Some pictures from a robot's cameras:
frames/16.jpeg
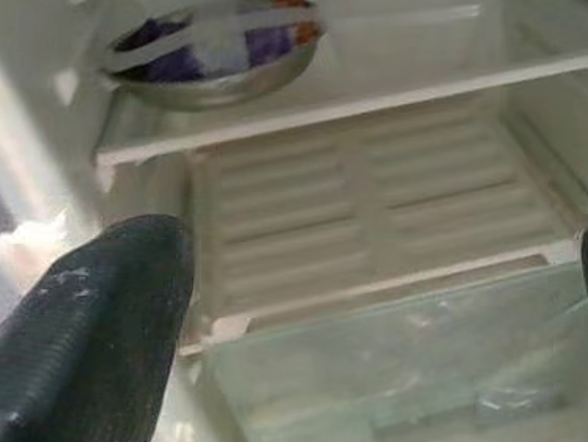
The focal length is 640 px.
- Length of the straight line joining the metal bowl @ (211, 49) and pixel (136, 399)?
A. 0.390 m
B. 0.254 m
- A
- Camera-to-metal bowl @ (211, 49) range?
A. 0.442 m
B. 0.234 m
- A
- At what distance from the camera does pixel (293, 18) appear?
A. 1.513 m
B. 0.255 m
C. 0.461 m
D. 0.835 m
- C
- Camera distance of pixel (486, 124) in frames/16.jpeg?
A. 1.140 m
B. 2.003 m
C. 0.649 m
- C
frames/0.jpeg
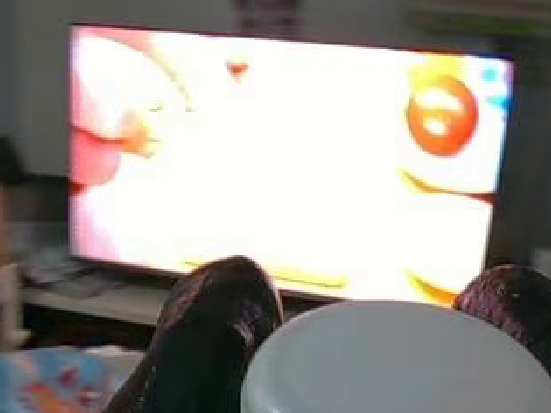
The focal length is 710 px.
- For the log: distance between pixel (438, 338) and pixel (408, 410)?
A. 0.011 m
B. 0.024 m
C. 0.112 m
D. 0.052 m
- A
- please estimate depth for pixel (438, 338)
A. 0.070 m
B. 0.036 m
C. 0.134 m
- A
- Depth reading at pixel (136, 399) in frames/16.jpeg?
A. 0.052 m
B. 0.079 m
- B
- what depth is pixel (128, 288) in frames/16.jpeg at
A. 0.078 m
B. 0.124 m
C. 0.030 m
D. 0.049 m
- A
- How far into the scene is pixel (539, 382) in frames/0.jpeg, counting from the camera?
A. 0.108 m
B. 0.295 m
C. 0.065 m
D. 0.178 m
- C
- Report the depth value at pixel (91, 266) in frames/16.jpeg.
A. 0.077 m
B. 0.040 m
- A
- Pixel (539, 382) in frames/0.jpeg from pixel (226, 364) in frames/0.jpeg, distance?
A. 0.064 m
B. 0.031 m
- B
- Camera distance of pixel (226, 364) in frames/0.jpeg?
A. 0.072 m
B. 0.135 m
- A
